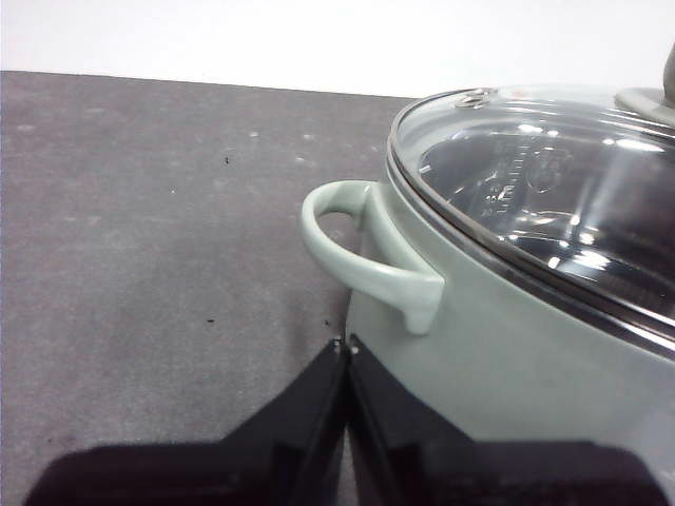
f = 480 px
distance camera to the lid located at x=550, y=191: 32.1 cm.
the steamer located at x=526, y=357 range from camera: 16.1 cm.
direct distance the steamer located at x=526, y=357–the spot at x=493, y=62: 72.3 cm.
